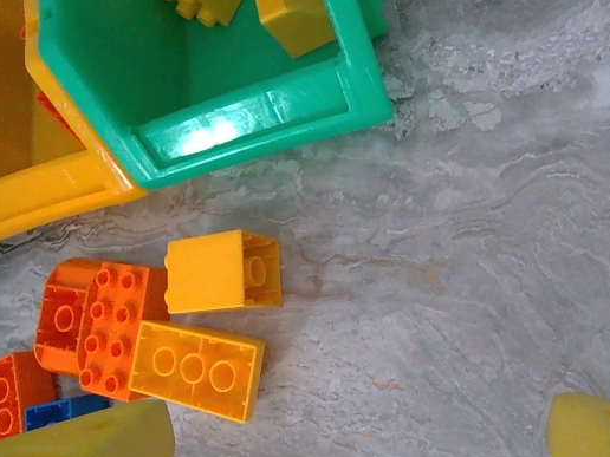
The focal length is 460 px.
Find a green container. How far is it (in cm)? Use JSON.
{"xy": [196, 123], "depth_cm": 18.9}
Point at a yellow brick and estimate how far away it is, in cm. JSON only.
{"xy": [224, 271], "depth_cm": 18.9}
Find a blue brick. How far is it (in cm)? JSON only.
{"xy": [44, 415], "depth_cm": 22.7}
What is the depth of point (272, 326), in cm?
21.3
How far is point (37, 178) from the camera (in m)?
0.22
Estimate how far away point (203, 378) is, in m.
0.20
